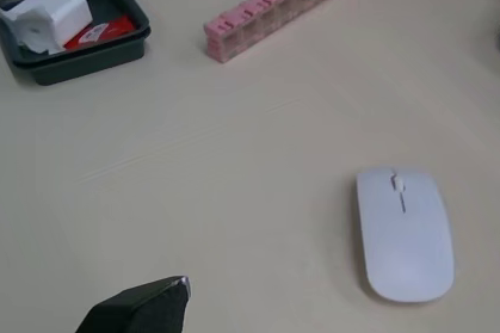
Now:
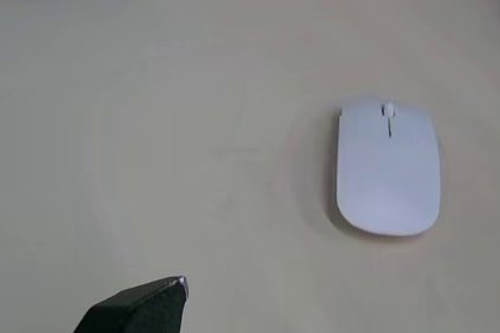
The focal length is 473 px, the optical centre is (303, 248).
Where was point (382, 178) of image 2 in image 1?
[402, 249]
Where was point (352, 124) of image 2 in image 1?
[368, 198]
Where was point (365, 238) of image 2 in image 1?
[395, 306]
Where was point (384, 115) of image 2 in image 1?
[396, 189]
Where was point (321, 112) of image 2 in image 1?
[337, 185]
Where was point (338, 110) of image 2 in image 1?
[353, 179]
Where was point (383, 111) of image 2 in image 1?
[394, 185]
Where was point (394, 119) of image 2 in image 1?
[405, 193]
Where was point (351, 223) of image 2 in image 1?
[380, 294]
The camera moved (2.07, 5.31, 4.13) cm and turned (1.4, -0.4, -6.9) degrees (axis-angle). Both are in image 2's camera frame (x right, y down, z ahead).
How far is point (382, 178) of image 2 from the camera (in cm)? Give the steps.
Match in image 1: (402, 249)
Lens distortion: small
Without the rotation = (402, 249) rotated by (-1.4, 0.4, 6.9) degrees = (404, 273)
Disparity in y = 273 − 178 = 95 px
Pixels from centre = 273 − 248 = 25 px
Depth = (focal length × move down − pixels from centre × move ahead) ÷ disparity = (473 × 5.31 − 25 × 4.13) ÷ 95 = (2511.63 − 103.25) ÷ 95 = 2408.38 ÷ 95 = 25.4 cm
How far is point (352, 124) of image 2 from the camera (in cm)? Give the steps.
Match in image 1: (368, 198)
Lens distortion: small
Without the rotation = (368, 198) rotated by (-1.4, 0.4, 6.9) degrees = (376, 218)
Disparity in y = 218 − 124 = 94 px
Pixels from centre = 218 − 248 = -30 px
Depth = (focal length × move down − pixels from centre × move ahead) ÷ disparity = (473 × 5.31 − (-30) × 4.13) ÷ 94 = (2511.63 − (-123.9)) ÷ 94 = 2635.53 ÷ 94 = 28.0 cm
